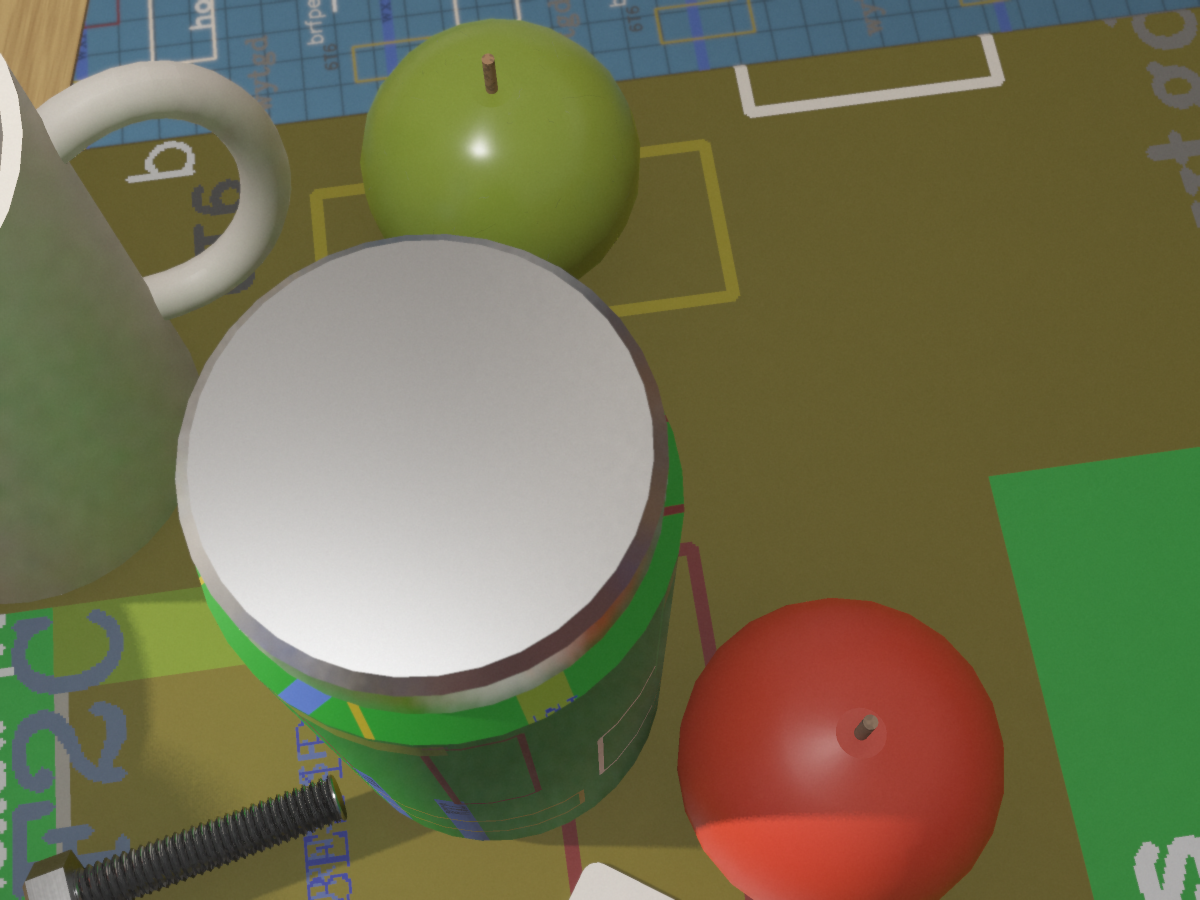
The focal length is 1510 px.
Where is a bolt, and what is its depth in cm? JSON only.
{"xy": [189, 848], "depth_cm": 29.5}
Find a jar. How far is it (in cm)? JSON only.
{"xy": [442, 525], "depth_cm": 18.6}
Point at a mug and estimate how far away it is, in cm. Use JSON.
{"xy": [105, 320], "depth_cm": 27.3}
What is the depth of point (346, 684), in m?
0.181
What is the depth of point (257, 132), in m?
0.280
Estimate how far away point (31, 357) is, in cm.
25.1
